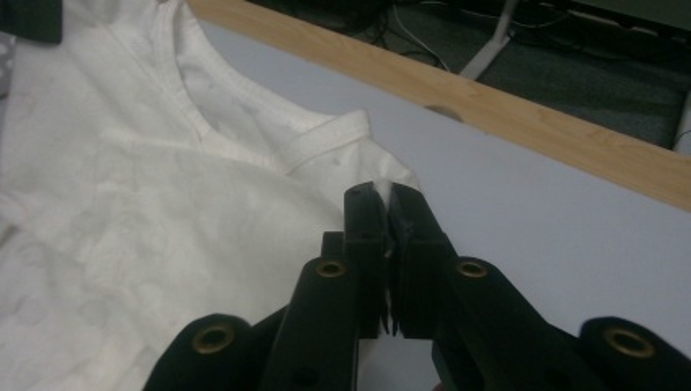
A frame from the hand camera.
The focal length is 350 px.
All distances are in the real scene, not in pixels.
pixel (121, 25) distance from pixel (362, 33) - 158 cm.
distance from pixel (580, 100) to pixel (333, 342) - 159 cm.
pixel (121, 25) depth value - 18 cm.
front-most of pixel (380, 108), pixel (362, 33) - Pixel (380, 108).
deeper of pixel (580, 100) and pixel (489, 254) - Pixel (580, 100).
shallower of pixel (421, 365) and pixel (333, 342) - Pixel (333, 342).
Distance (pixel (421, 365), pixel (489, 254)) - 9 cm.
